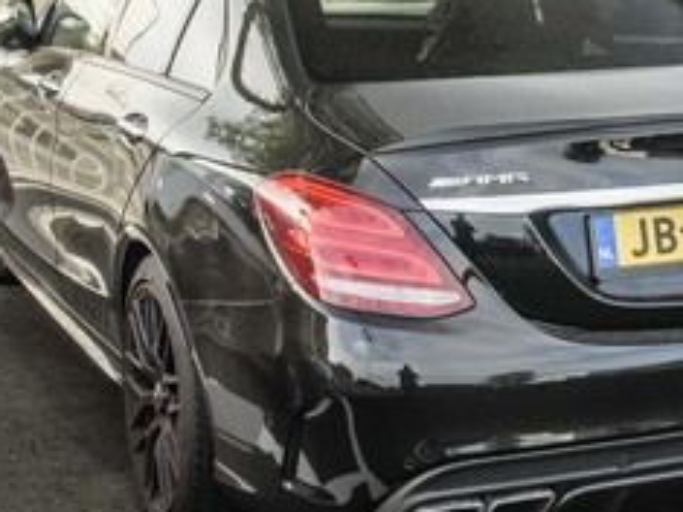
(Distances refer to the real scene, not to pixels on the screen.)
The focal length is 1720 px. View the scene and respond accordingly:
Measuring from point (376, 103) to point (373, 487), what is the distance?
31.4 inches

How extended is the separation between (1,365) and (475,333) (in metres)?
2.73

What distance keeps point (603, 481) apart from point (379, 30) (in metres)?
1.24

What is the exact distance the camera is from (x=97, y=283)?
4513 mm

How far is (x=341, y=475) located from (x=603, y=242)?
682 mm

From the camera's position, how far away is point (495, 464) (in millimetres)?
3324

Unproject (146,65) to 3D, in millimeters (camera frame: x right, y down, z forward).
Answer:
(-496, -490, 4475)

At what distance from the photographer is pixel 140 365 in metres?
4.16

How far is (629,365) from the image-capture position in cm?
334

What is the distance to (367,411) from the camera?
10.8 ft

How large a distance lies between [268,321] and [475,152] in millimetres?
533

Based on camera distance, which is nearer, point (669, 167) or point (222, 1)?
point (669, 167)

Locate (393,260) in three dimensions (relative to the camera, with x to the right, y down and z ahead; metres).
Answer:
(0.10, 0.01, 3.33)

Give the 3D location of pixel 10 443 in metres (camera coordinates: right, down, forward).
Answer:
(-0.91, 0.52, 4.92)

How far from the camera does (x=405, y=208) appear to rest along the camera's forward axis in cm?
334

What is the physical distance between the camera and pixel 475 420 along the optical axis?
3.30 m

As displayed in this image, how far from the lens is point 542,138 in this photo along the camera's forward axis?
341 centimetres

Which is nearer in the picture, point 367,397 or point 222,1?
point 367,397

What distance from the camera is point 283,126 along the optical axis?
3.64 meters

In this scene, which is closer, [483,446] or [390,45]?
[483,446]

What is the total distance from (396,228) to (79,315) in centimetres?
163
